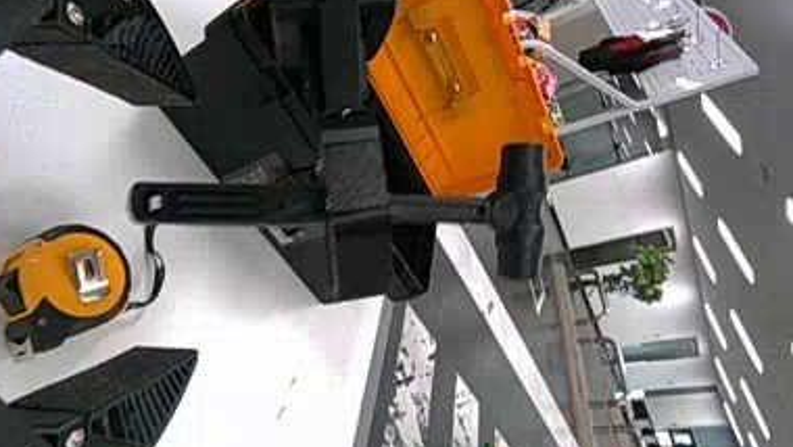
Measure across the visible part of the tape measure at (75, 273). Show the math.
Actual size: about 7.1 cm
Endpoints: (55, 228), (99, 325)
Size in the image = sqrt((99 - 55)^2 + (325 - 228)^2) = 107 px
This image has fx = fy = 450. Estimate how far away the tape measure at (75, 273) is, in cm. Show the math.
Depth = focal length * actual size / size in the image = 450 * 7.1 / 107 = 29.9 cm
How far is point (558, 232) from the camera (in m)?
9.650
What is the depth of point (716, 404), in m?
9.494
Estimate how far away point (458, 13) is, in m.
0.520
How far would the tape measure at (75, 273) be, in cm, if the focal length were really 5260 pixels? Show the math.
Depth = focal length * actual size / size in the image = 5260 * 7.1 / 107 = 349.0 cm
